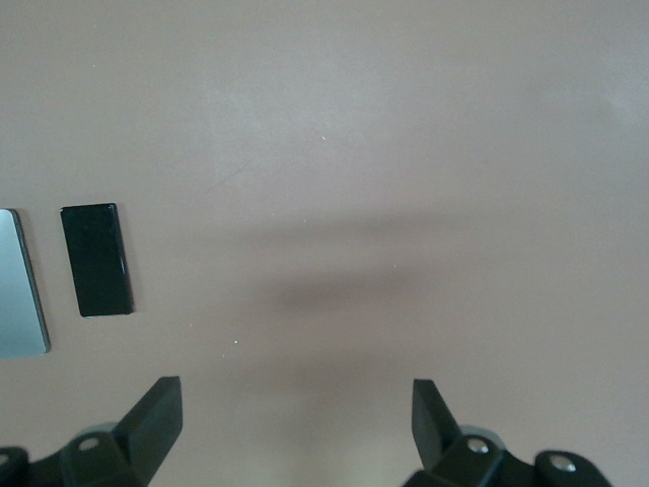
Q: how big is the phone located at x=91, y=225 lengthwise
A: 15.7 cm
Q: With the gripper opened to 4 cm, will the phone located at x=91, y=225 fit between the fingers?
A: no
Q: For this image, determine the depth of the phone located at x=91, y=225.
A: 52.7 cm
